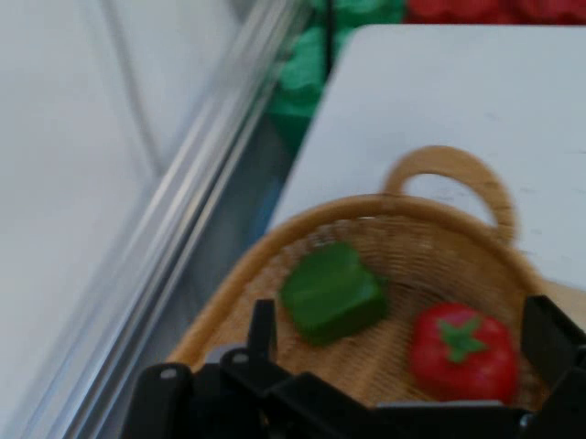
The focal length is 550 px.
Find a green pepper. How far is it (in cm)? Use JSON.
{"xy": [331, 293], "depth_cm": 41.8}
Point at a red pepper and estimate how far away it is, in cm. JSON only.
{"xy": [462, 351], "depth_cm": 38.1}
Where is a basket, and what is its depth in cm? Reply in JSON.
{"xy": [439, 233], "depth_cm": 43.4}
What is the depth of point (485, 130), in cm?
53.8
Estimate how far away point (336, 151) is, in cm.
57.9
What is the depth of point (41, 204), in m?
0.524
